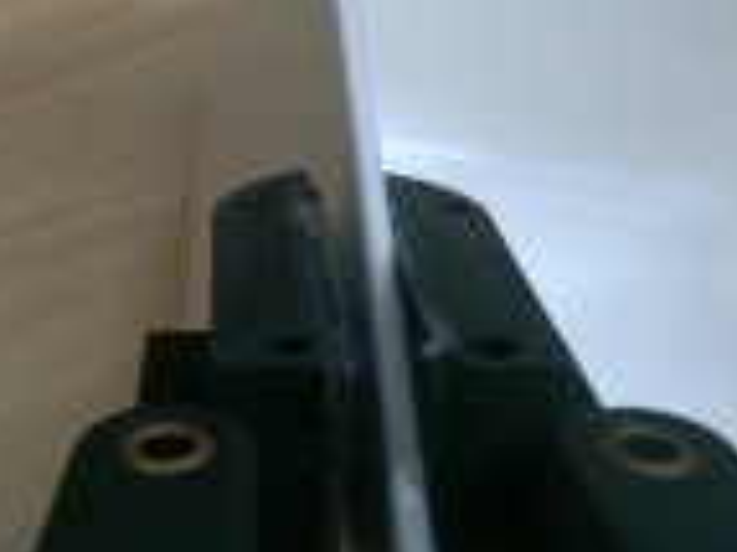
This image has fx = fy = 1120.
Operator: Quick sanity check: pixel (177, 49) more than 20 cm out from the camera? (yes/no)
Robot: yes
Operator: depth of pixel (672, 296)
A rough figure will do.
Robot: 30 cm
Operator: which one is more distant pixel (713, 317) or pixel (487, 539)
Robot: pixel (713, 317)
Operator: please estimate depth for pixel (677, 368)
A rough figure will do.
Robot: 29 cm
